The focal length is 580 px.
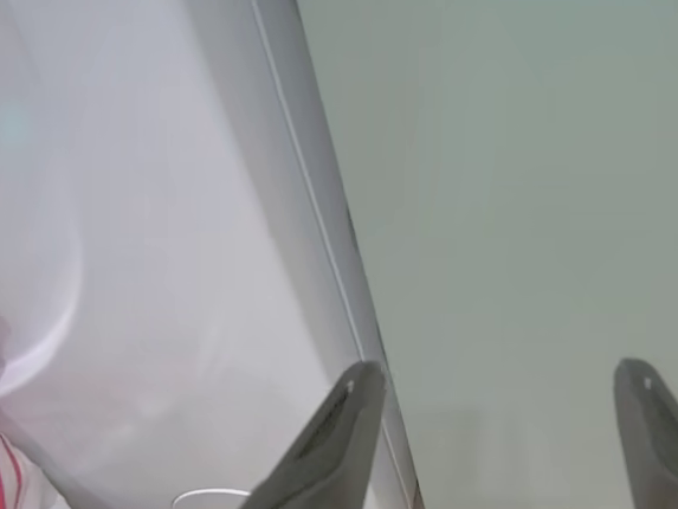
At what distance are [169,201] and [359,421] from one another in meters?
0.221

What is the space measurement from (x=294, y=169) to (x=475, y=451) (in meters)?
0.231

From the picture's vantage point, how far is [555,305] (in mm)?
296

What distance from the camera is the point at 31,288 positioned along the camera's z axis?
1.253 feet

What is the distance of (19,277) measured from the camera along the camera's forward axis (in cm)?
38.1

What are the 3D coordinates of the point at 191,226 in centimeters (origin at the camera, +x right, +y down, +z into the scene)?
(-6.6, -1.2, 30.1)

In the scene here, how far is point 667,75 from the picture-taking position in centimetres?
21.6

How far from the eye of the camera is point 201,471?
1.471ft

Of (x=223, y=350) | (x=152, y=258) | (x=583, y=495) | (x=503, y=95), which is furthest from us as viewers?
(x=583, y=495)

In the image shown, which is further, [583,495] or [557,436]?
[583,495]

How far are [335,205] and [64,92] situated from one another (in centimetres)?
11.7

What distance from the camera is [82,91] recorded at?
0.887 ft

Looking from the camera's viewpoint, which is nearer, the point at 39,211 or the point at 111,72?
the point at 111,72

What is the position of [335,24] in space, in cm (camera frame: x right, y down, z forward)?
(0.0, -8.7, 24.2)

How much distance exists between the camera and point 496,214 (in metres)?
0.272

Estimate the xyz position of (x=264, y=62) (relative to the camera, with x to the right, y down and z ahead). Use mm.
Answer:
(-28, -77, 264)

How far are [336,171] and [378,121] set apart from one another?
4.6 centimetres

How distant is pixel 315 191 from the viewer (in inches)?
11.81

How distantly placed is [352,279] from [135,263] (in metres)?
0.105

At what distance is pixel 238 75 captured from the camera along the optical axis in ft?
0.853

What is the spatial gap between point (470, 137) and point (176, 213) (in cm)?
13.9

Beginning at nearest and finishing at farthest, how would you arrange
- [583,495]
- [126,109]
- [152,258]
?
1. [126,109]
2. [152,258]
3. [583,495]

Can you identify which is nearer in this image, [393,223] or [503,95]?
[503,95]
